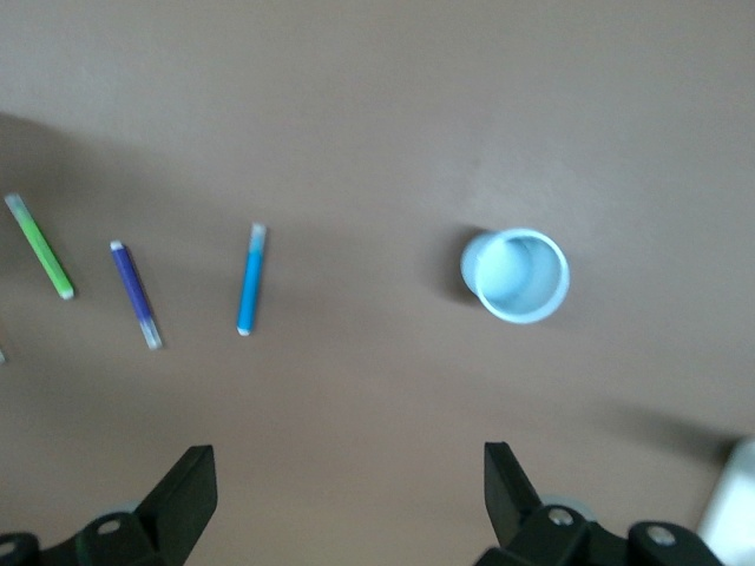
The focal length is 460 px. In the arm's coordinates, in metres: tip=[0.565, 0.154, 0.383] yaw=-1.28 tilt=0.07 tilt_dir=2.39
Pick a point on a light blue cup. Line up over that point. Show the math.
Light blue cup: at (514, 268)
Going straight down, the gripper lands at: (386, 287)
Error right in the picture ≈ 0.148 m
Error up in the picture ≈ 0.023 m
Picture right, in the arm's axes = (cos(yaw), sin(yaw)) = (cos(-1.28), sin(-1.28)) = (0.287, -0.958)
Picture up, in the arm's axes = (-sin(yaw), cos(yaw)) = (0.958, 0.287)
Move = error right · picture right + error up · picture up = 0.148 · (0.287, -0.958) + 0.023 · (0.958, 0.287) = (0.065, -0.135) m
New position = tip + move = (0.565, 0.154) + (0.065, -0.135) = (0.630, 0.019) m
Length of the move = √(0.065² + (-0.135)²) = 0.150 m
Lined up to begin with (within 0.02 m)? 0.150 ≥ 0.02, so no
